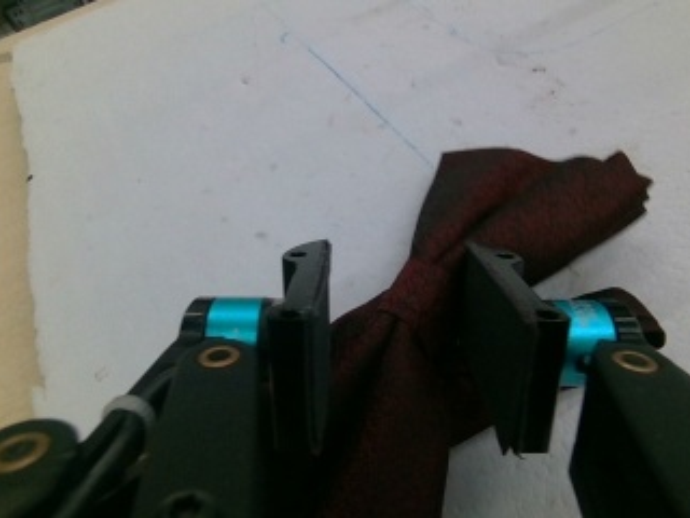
Q: Tell me how far it is between the point at (410,50) and the point at (449,318). (in cm) Round it.
A: They're about 14 cm apart.
Q: Estimate the camera's range to the point at (410,50). (in cm) Round it.
A: The camera is 20 cm from the point at (410,50).
Q: Could you check which is nearer to the camera, the point at (78,292) or the point at (371,441)?
A: Pretty sure it's the point at (371,441).
Q: Work out how far the point at (3,203) is from the camera's viewpoint. (in cm) Round it.
A: About 22 cm.
Q: Compute the depth of the point at (449,318) in camera coordinates. (in cm) Round it.
A: The point at (449,318) sits about 10 cm away.
Q: What distance is the point at (462,454) from the camera at? (in cm) Round it.
A: 9 cm, roughly.
Q: Estimate the real-world distance between the point at (371,441) and the point at (139,61). (in cm) Round it.
A: About 23 cm.
Q: what is distance of the point at (139,61) to the camera
(in cm) Round it.
A: It's 23 cm away.
